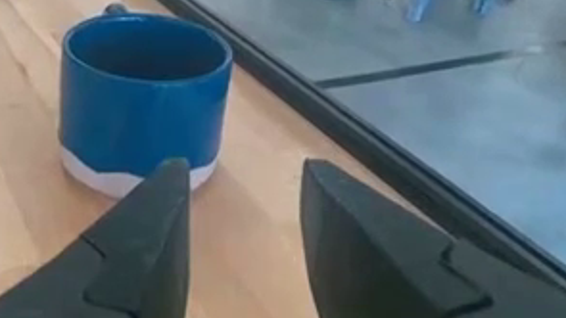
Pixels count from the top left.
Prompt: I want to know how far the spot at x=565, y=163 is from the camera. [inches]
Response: 89.2

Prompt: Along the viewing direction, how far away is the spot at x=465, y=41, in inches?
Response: 124.2

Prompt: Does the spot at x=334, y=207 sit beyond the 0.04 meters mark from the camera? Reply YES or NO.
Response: YES

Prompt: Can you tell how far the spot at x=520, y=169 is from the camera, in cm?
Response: 216.9

